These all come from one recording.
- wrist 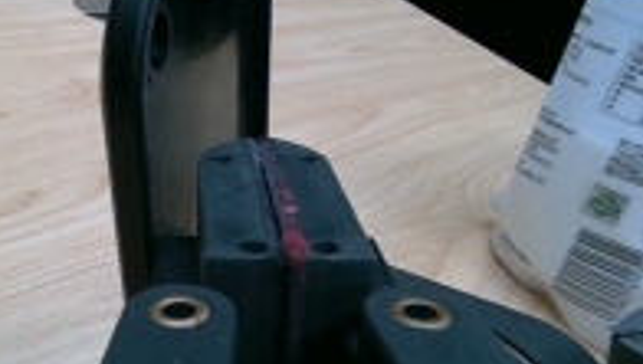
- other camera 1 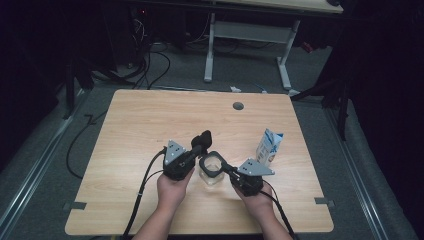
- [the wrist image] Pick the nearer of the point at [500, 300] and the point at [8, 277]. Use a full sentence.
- The point at [500, 300] and the point at [8, 277] differ in depth, and the closer of them is the point at [8, 277].
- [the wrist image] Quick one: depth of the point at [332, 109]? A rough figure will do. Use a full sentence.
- Seen from the camera, the point at [332, 109] lies at a depth of 40 centimeters.
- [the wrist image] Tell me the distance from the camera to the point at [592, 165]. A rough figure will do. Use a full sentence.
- The camera is separated from the point at [592, 165] by 28 centimeters.
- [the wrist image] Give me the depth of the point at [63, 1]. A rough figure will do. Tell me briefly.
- The point at [63, 1] sits 41 centimeters from the camera.
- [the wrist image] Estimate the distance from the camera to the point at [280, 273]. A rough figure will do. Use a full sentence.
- The estimated depth of the point at [280, 273] from the camera is 8 centimeters.
